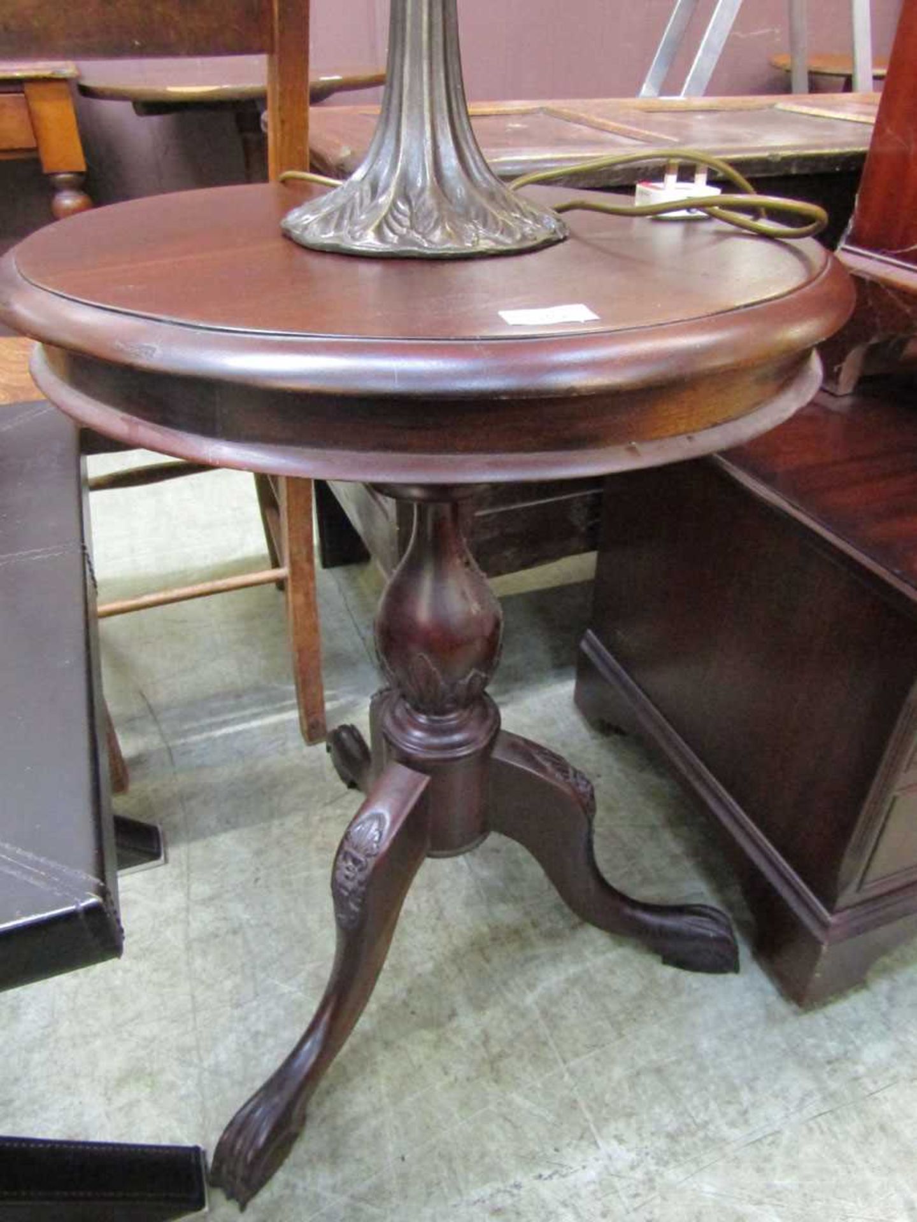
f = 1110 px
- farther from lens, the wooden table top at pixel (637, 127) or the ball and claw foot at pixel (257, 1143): the wooden table top
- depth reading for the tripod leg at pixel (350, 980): 30.4 inches
